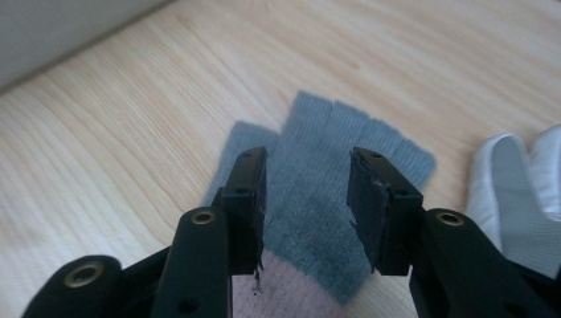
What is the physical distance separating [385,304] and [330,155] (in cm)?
8.1

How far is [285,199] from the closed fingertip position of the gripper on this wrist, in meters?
0.053

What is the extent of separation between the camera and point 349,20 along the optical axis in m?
0.236

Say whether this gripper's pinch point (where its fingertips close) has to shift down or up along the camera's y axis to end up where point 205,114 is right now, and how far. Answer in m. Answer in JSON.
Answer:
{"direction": "up", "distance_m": 0.036}

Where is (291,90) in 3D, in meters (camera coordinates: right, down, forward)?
(0.008, -0.047, 0.201)

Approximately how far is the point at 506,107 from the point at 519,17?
4.14 inches

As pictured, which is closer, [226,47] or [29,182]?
[29,182]

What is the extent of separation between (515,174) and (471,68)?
103 millimetres

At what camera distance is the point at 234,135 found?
18.3 centimetres

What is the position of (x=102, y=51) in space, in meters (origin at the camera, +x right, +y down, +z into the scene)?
(-0.135, -0.082, 0.217)

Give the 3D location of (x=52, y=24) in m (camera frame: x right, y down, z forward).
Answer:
(-0.151, -0.089, 0.190)

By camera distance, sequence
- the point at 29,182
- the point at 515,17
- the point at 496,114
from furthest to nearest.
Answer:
the point at 515,17 → the point at 496,114 → the point at 29,182

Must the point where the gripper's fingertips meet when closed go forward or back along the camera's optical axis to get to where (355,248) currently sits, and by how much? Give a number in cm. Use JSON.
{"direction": "forward", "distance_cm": 3.2}

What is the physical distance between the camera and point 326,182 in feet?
0.539

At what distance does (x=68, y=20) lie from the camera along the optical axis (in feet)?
0.638

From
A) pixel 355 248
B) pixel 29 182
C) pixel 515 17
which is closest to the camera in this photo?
pixel 355 248

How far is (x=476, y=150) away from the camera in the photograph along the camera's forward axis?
0.164 meters

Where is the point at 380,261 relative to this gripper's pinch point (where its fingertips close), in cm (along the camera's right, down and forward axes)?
(1.7, 2.0, -3.8)

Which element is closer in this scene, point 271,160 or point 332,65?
point 271,160

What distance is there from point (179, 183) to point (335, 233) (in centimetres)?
9.3

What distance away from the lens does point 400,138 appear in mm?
182

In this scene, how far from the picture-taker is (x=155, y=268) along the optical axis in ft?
0.201

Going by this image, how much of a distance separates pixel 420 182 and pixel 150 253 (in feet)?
0.510

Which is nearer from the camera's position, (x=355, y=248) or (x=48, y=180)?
(x=355, y=248)

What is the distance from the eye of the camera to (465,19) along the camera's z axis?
0.784 ft

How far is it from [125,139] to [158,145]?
2.2 cm

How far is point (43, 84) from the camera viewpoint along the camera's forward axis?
0.659 ft
